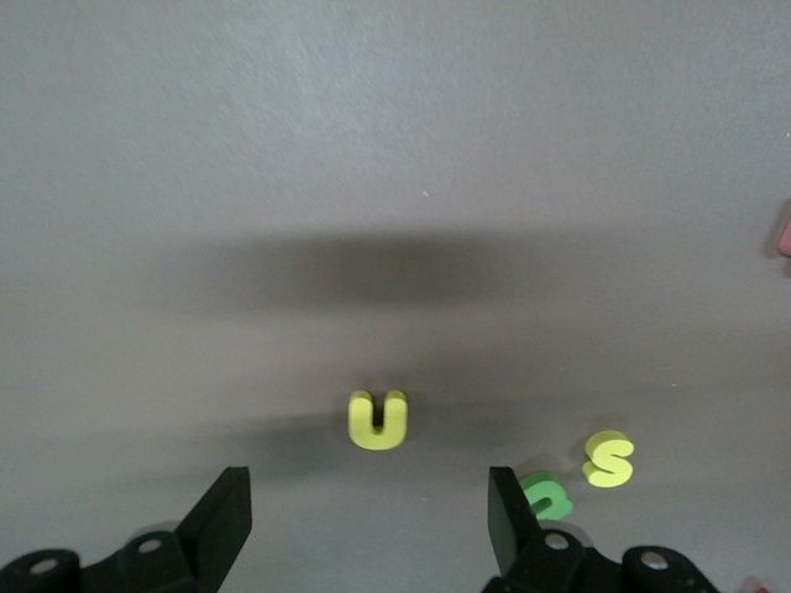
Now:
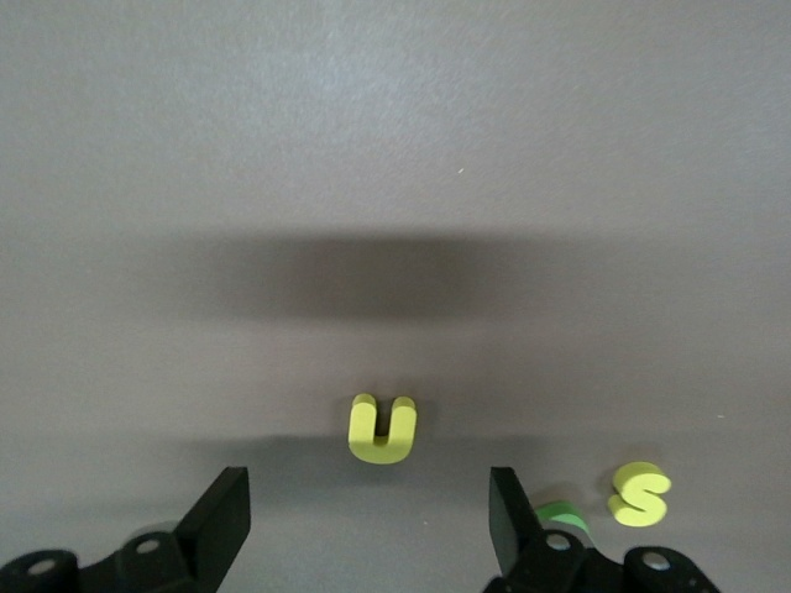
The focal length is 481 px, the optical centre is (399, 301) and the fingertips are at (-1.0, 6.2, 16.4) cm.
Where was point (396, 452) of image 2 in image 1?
[391, 439]
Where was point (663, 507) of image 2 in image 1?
[629, 468]
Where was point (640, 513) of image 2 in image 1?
[610, 475]
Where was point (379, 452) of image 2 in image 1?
[376, 439]
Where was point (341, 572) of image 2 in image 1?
[346, 546]
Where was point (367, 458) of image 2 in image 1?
[366, 445]
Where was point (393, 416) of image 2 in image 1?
[387, 407]
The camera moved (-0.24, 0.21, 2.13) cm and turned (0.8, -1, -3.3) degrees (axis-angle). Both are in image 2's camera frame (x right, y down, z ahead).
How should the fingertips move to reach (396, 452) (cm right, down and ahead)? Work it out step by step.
Match in image 1: (391, 439)
Lens distortion: small
Corrected for the turn = (391, 439) rotated by (-0.8, 1, 3.3) degrees = (391, 446)
Shift in y = 446 − 452 = -6 px, too small to triangulate
Depth ≈ 17.3 cm
Right of the camera = (x − centre x) × depth ÷ focal length = (396 − 399) × 17.3 ÷ 481 = -0.1 cm
Down from the camera = (y − centre y) × depth ÷ focal length = (452 − 301) × 17.3 ÷ 481 = 5.4 cm
From the fingertips = (right, down, depth) − fingertips = (-0.1, 5.4, 17.3) − (-1.0, 6.2, 16.4) = (0.9, -0.8, 0.9) cm
Would closing now pinch that exact spot? maybe
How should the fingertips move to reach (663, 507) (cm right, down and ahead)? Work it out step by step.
Match in image 1: (629, 468)
Lens distortion: small
Corrected for the turn = (629, 468) rotated by (-0.8, 1, 3.3) degrees = (630, 490)
Shift in x = 630 − 663 = -33 px
Pixels from centre = 630 − 399 = 231 px
Depth = (focal length × move right − pixels from centre × move ahead) ÷ shift = (481 × (-0.24) − 231 × 2.13) ÷ (-33) = (-115.44 − 492.03) ÷ (-33) = -607.47 ÷ (-33) = 18.4 cm
Right of the camera ≈ 10.2 cm
Down from the camera ≈ 8.0 cm
From the fingertips = (right, down, depth) − fingertips = (10.2, 8.0, 18.4) − (-1.0, 6.2, 16.4) = (11.2, 1.8, 2.0) cm
Would closing now pinch that exact spot? no
